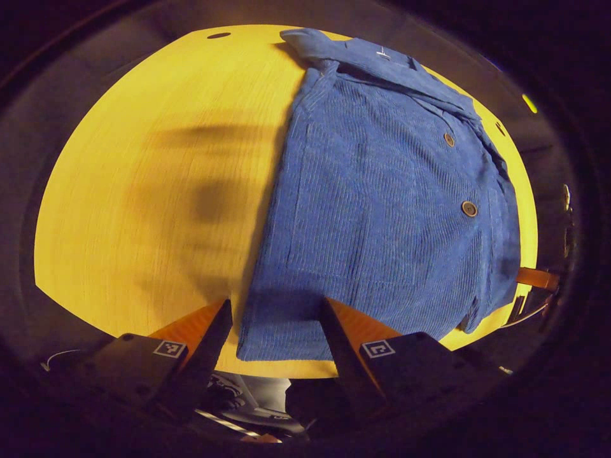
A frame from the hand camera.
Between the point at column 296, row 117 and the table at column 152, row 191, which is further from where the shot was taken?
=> The point at column 296, row 117 lies farther out.
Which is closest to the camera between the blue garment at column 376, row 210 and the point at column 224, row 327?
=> It's the point at column 224, row 327.
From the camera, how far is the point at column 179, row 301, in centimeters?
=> Estimated at 13.5 cm.
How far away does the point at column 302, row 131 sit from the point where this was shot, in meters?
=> I'd say 0.169 m.
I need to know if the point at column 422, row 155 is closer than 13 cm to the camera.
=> no
